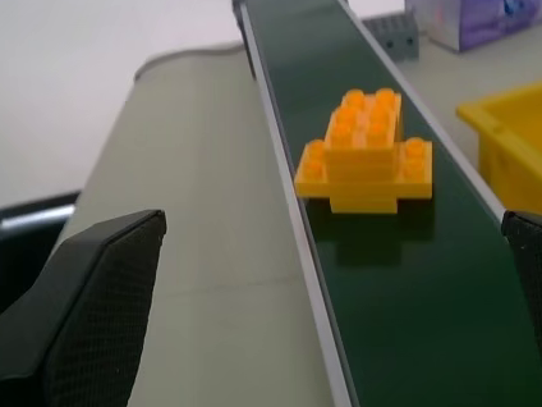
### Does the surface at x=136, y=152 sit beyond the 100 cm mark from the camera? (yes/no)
no

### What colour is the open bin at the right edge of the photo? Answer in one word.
Yellow

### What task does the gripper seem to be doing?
Picking toy bricks off a conveyor belt

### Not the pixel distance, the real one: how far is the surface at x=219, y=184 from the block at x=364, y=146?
20.1 cm

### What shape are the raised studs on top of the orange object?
The studs are round, like short cylinders.

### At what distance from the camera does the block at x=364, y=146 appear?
22.1 cm

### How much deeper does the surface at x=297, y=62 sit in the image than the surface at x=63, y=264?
31.7 cm

